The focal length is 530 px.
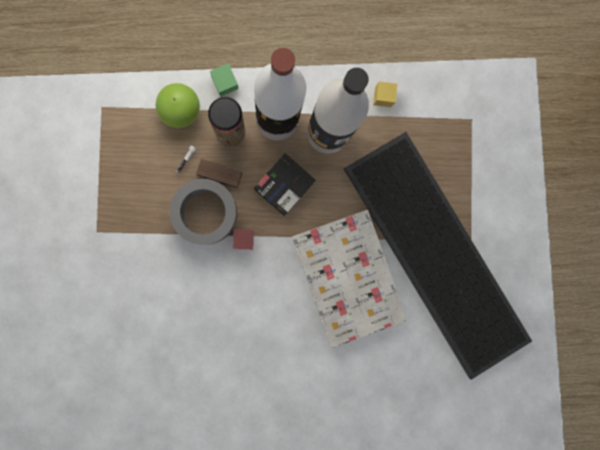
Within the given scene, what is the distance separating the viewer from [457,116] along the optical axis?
3.207 ft

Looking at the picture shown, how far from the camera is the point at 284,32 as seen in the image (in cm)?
187.3

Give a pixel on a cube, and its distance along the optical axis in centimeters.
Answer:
(385, 94), 93.6 centimeters

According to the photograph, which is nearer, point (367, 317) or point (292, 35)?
point (367, 317)

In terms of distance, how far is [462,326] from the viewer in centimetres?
94.3

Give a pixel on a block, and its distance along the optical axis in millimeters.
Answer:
[243,239], 908 millimeters

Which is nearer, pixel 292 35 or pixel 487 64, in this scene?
pixel 487 64

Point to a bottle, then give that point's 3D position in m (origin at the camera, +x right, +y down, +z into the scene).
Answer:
(279,96), at (-0.028, -0.177, 0.733)

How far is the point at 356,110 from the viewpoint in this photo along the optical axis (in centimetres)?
73.8

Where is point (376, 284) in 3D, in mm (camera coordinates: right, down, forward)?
(132, 103, 927)

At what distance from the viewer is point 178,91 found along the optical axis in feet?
2.882

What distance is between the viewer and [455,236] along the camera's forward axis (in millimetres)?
949

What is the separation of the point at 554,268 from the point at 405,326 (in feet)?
3.870

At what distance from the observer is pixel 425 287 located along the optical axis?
941 millimetres

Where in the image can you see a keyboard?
(438, 255)

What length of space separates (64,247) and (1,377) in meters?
0.245

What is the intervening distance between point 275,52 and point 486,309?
1.922 feet

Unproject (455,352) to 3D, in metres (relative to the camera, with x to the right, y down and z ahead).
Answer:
(0.272, 0.223, 0.944)

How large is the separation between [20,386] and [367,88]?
802 mm

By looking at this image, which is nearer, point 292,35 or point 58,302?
point 58,302

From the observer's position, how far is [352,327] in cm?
92.1
